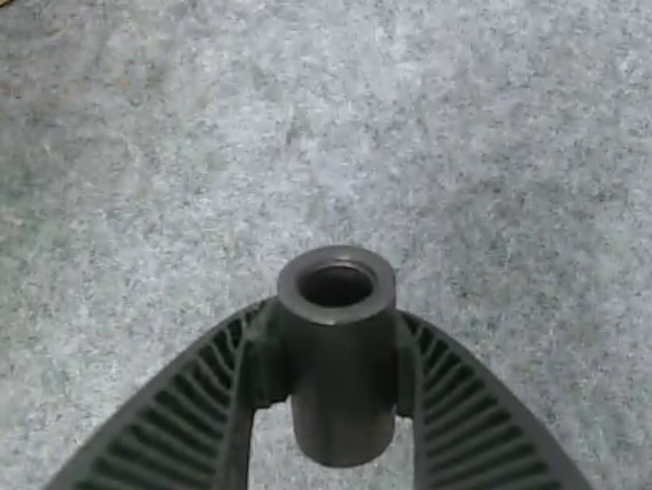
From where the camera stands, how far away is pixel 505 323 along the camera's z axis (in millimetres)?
221

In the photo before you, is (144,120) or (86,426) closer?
(86,426)

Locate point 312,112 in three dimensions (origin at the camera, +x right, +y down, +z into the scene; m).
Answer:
(-0.005, -0.048, 0.251)

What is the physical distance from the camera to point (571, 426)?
210 mm

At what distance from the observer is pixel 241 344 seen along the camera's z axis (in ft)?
0.384

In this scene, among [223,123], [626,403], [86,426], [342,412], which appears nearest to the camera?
[342,412]

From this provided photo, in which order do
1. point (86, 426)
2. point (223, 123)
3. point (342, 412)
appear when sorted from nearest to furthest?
1. point (342, 412)
2. point (86, 426)
3. point (223, 123)

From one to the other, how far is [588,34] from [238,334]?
0.189m

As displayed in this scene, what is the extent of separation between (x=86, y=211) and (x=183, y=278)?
4.4 cm

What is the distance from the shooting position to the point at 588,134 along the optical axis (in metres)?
0.234

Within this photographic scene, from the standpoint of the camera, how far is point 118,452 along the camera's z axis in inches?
3.64

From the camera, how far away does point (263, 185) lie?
24.5 centimetres

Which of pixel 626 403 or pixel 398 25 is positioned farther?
pixel 398 25

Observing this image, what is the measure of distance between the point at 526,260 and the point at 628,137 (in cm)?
5.8

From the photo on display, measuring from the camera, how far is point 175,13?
271 mm

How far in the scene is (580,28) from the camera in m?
0.246

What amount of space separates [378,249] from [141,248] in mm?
82

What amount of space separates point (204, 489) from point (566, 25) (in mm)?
219

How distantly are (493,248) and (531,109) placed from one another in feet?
0.175

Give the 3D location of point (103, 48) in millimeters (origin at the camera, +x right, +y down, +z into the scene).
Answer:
(-85, -75, 270)

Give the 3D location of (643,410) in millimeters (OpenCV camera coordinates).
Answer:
(97, 51, 208)

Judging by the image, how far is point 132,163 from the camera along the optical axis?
0.254 metres

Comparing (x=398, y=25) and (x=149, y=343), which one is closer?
(x=149, y=343)
